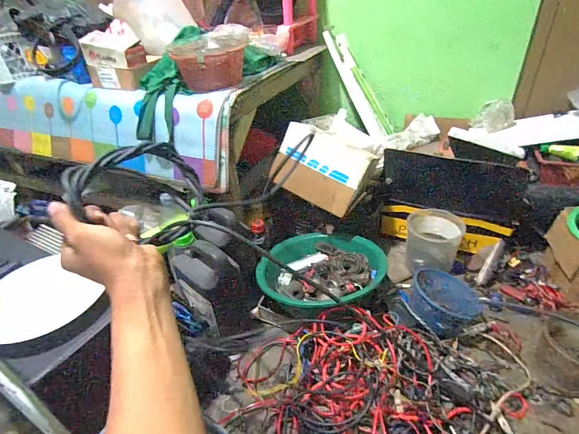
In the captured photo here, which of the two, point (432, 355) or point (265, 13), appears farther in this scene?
point (265, 13)

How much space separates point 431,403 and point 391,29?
1.14 metres

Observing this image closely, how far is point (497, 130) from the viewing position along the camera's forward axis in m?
1.14

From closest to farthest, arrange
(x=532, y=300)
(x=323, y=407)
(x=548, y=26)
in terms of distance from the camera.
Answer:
(x=323, y=407) → (x=532, y=300) → (x=548, y=26)

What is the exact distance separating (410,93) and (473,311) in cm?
79.5

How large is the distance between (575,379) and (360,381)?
48.6 cm

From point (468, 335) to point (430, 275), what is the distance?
20.1 centimetres

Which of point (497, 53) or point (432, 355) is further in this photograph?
point (497, 53)

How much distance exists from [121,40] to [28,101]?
397 mm

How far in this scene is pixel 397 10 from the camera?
1.18 meters

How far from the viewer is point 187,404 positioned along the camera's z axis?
31.1cm

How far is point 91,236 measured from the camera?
33.6 centimetres

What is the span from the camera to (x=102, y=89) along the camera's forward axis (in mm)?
972

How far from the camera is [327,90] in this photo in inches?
52.60

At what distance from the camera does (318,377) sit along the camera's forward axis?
839 millimetres

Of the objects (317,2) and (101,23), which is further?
(317,2)

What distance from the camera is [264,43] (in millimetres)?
999

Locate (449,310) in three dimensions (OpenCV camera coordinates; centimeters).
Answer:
(45.2, 26.3, 99.7)

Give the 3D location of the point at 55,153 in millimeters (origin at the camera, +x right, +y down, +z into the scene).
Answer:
(-762, -207, 1146)

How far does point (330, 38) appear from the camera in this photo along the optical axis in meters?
1.22

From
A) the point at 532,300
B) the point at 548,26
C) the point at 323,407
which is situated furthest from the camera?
the point at 548,26

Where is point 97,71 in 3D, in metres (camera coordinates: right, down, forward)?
(-0.537, -0.408, 0.987)

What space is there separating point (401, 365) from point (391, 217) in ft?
1.81
